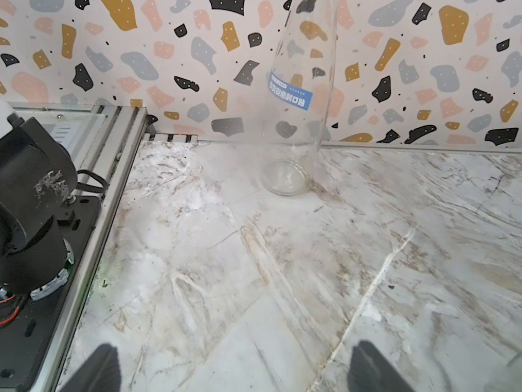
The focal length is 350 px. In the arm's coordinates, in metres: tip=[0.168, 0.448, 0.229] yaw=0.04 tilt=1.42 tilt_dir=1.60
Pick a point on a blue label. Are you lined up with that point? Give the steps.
Blue label: pixel (289, 93)
Going straight down, the gripper lands: below the image
Gap right in the image ≈ 0.059 m
Gap up in the image ≈ 0.289 m
Image right, in the arm's axes = (cos(yaw), sin(yaw)) = (cos(0.04), sin(0.04)) = (0.999, 0.040)
Image up, in the arm's axes = (-sin(yaw), cos(yaw)) = (-0.040, 0.999)
Move = gap right * image right + gap up * image up = 0.059 * (0.999, 0.040) + 0.289 * (-0.040, 0.999) = (0.047, 0.291) m
Goal = tip + move = (0.168, 0.448) + (0.047, 0.291) = (0.215, 0.739) m
Length of the move = sqrt(0.047^2 + 0.291^2) = 0.295 m
Lined up (within 0.02 m)? 0.295 >= 0.02, so no
